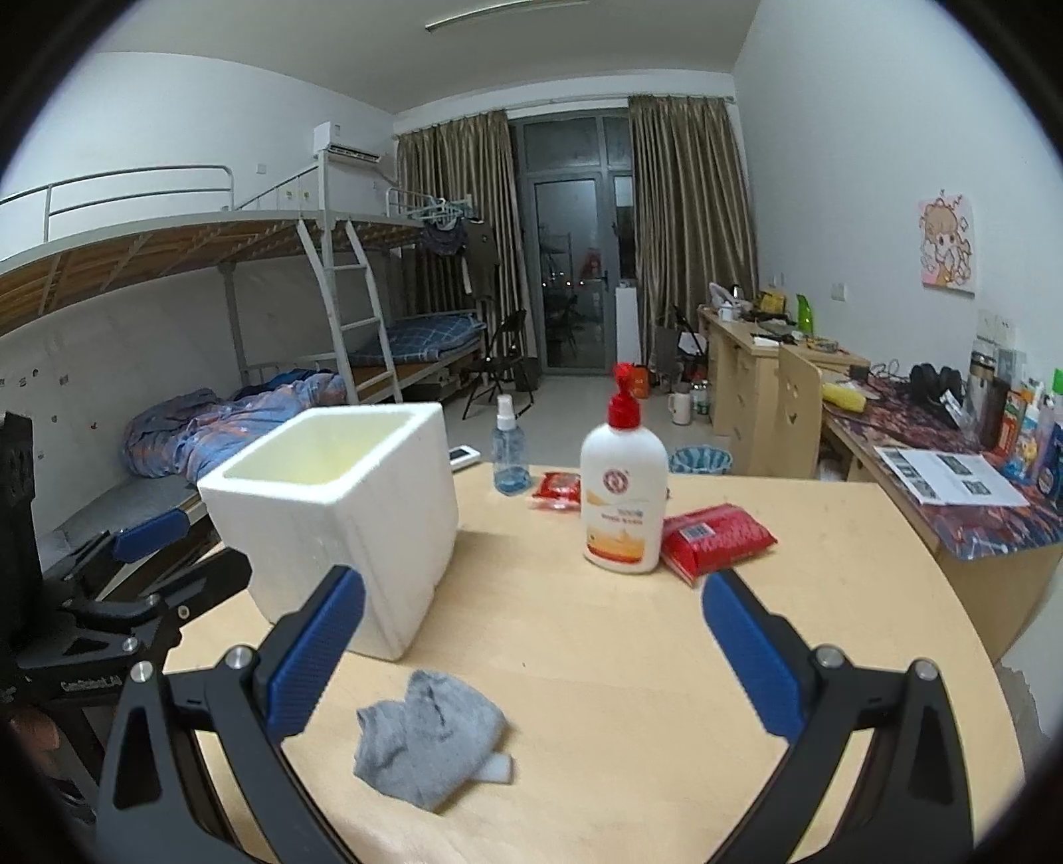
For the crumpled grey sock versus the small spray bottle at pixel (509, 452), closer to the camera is the crumpled grey sock.
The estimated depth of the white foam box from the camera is 0.227 meters.
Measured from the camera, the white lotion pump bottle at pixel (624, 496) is 0.340 meters away.
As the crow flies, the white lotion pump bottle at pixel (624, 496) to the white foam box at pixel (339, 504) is 0.226 meters.
